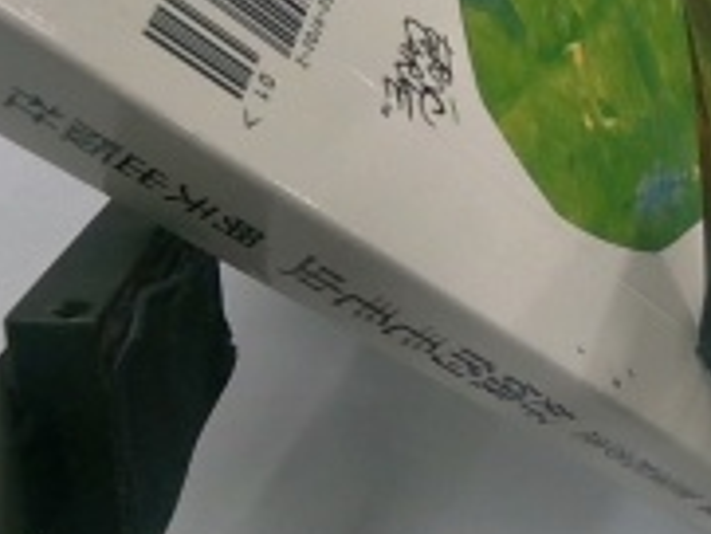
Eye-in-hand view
> Is the spot at (300, 378) at a shallower depth than the spot at (516, 115)? Reply YES or NO.
NO
> Estimate depth: the spot at (705, 457). Give it in millimeters. No need to be exact.
96
> Give me the depth of the spot at (489, 339). Give it in millimeters. No need to be exact.
84
> Tell me how far into the scene the spot at (206, 202) sits, measured from the camera. Give it in millimeters. No need to be exact.
75
